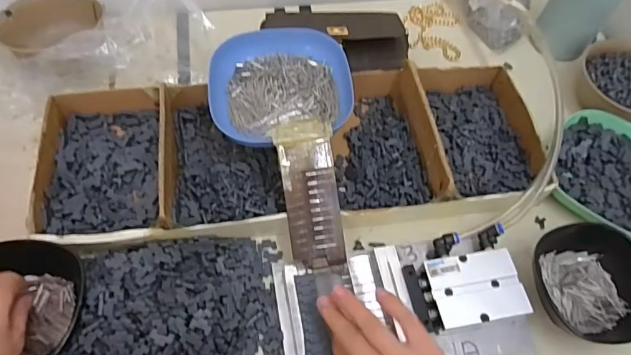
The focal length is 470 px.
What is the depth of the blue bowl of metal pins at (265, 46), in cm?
49.4
